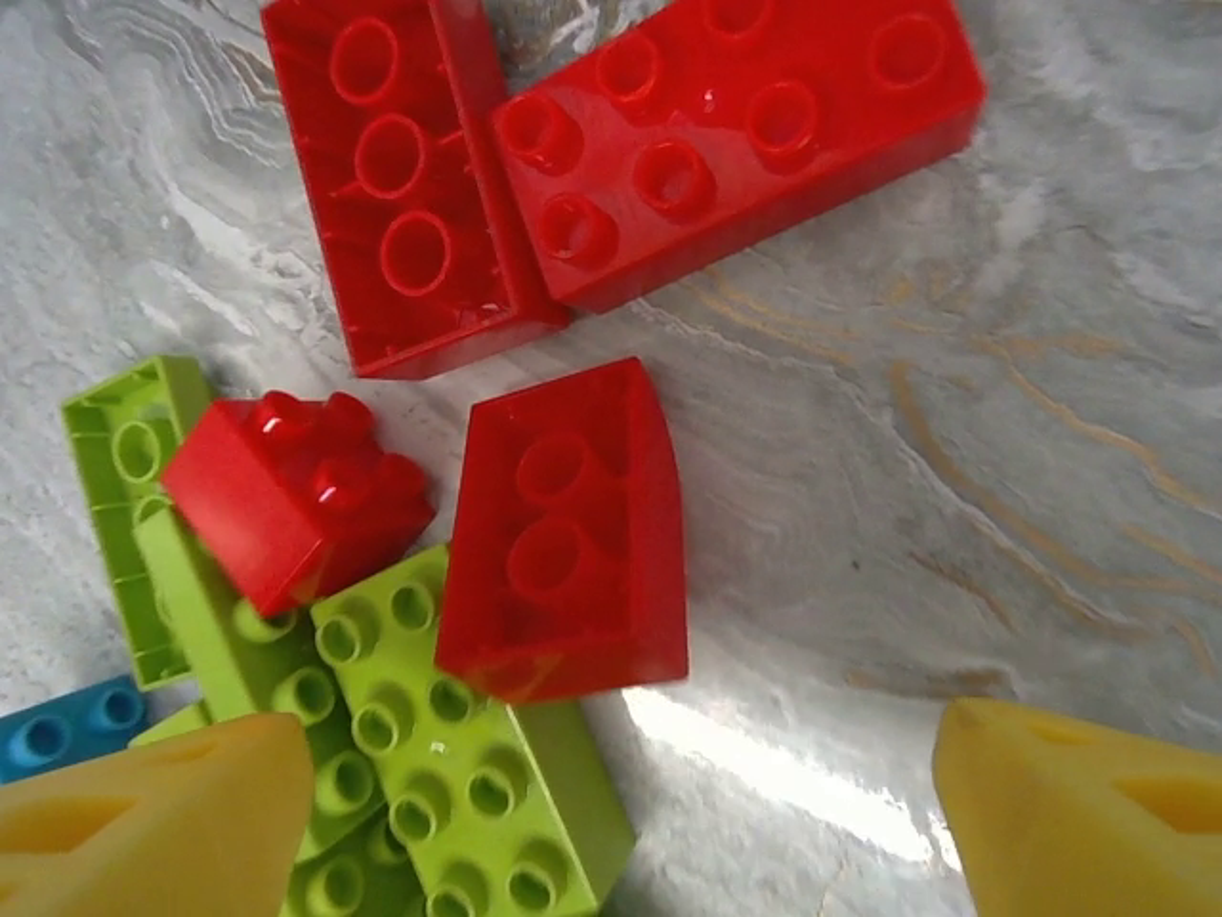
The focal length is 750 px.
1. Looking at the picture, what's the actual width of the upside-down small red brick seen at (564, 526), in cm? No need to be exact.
The upside-down small red brick seen at (564, 526): about 4 centimetres.
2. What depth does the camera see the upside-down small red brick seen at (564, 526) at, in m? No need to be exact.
I'd say 0.11 metres.
